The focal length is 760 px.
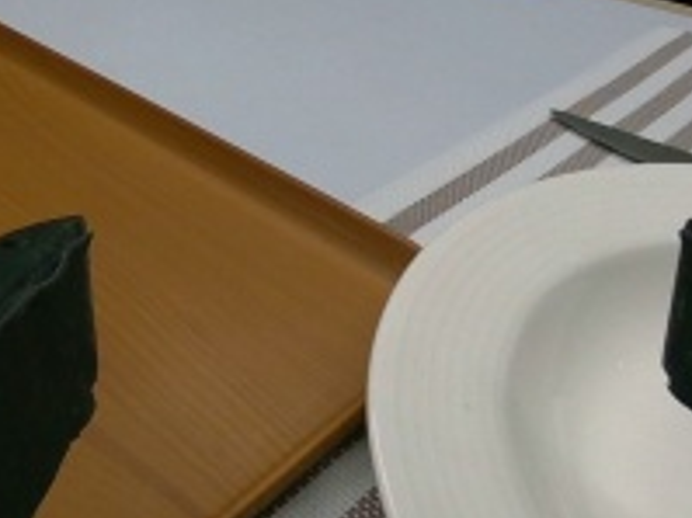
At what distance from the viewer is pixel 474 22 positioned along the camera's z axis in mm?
436

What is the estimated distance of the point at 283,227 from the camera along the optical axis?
0.254 m

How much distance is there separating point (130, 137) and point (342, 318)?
133 mm

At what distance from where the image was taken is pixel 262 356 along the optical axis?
0.676 ft

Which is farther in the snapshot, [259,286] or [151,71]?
[151,71]

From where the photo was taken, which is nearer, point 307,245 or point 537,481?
point 537,481

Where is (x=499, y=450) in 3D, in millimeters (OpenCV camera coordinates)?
(31, 38, 156)

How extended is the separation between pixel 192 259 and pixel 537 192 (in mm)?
107

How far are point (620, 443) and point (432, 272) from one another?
2.41 inches

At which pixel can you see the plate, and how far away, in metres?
[592, 394], 0.196 metres

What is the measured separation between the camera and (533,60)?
391 mm

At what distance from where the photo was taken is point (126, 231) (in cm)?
24.8

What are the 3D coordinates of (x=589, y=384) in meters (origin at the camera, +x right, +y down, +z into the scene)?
(0.062, 0.032, 0.197)

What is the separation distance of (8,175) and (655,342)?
22.3 centimetres

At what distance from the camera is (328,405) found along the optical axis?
0.193 meters

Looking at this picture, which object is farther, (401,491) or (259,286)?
(259,286)

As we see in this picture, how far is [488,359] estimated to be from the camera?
0.573 feet

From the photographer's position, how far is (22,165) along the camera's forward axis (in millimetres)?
277
